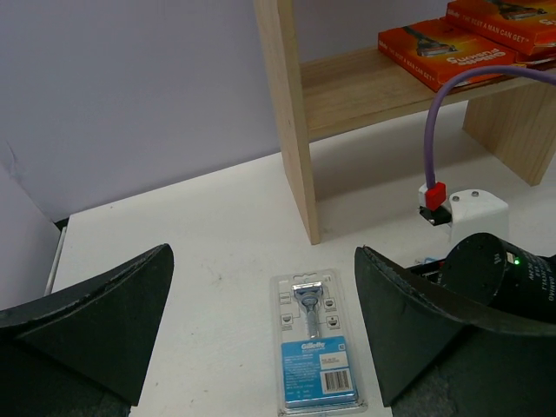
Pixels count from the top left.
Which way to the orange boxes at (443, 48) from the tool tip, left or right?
Right

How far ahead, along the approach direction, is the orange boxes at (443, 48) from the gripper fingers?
38.0 cm

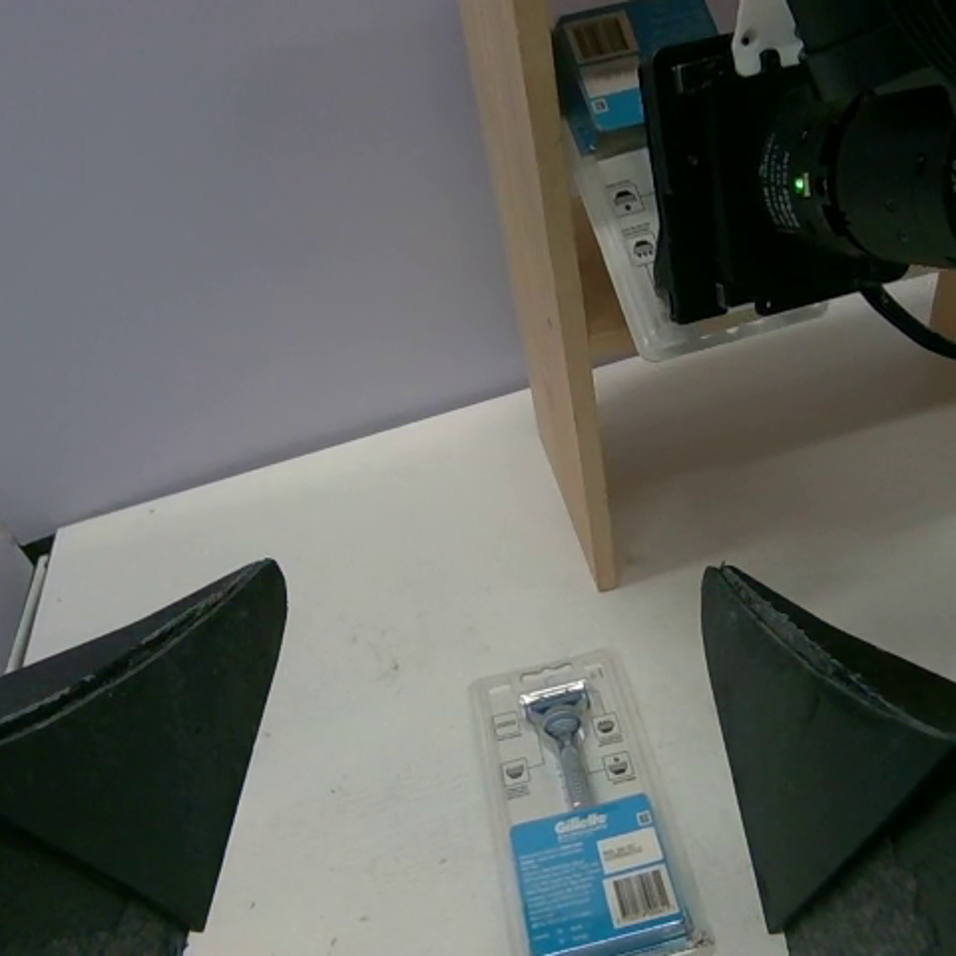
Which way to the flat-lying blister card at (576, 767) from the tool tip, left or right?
Right

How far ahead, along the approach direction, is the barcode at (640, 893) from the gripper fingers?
1.1 cm

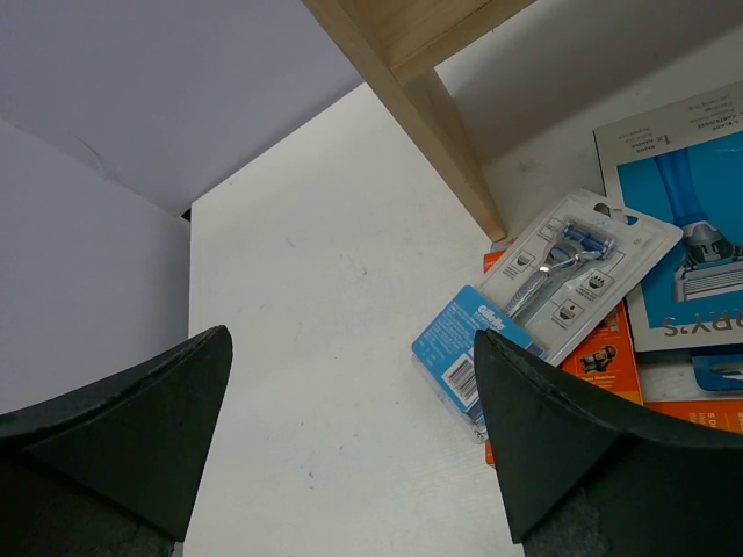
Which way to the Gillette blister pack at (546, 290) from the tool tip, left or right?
Right

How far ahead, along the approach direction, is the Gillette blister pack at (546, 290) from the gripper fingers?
12.7 cm

